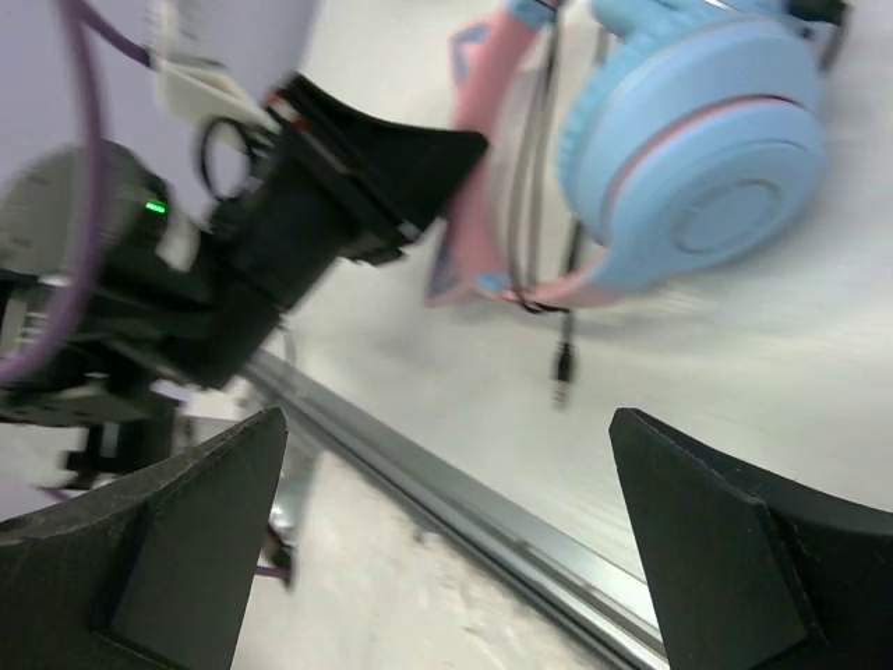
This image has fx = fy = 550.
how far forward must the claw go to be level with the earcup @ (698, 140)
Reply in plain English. Approximately 6.0 centimetres.
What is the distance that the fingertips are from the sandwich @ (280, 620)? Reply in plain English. I'd need a view that shows the sandwich, and this one doesn't.
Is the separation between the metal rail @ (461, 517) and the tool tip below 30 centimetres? Yes
